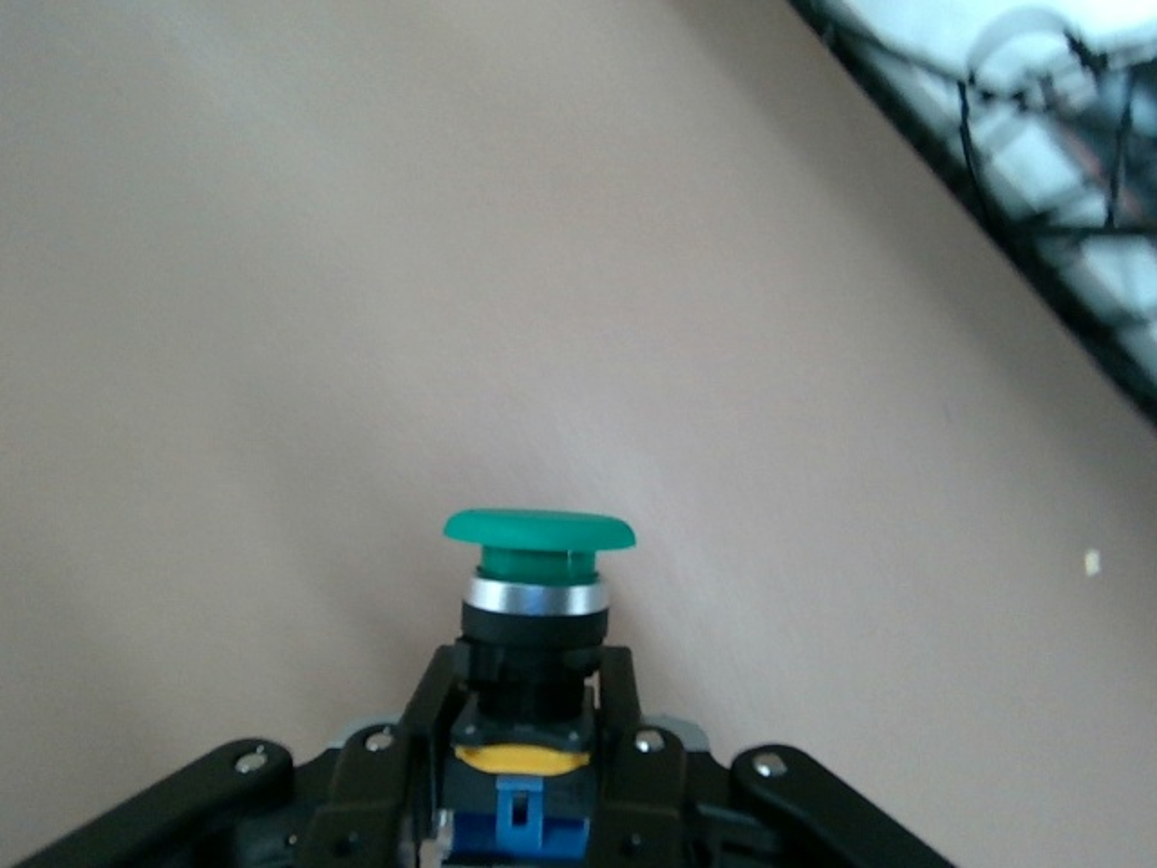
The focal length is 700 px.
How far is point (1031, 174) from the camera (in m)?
0.298
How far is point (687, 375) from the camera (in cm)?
28.4
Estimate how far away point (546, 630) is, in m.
0.127
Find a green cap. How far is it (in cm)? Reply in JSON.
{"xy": [541, 530], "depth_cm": 12.9}
